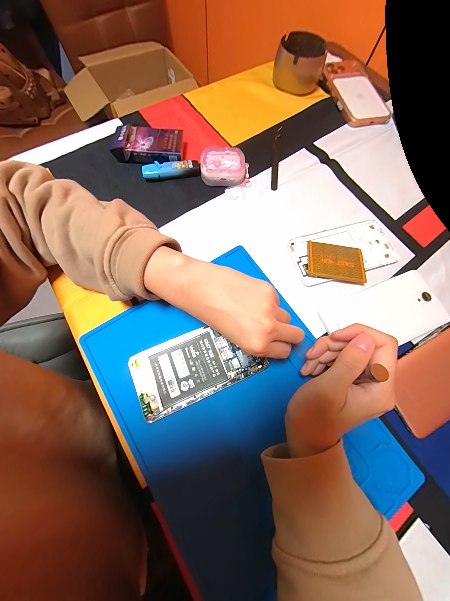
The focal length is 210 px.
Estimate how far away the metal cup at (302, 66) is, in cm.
38.9
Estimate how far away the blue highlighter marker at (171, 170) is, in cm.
31.7
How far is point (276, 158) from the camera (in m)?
0.329
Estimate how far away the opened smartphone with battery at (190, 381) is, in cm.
23.4
